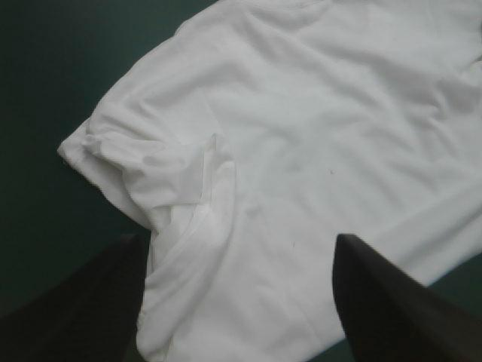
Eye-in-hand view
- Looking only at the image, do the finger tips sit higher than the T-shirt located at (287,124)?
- no
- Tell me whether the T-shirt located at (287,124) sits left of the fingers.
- no
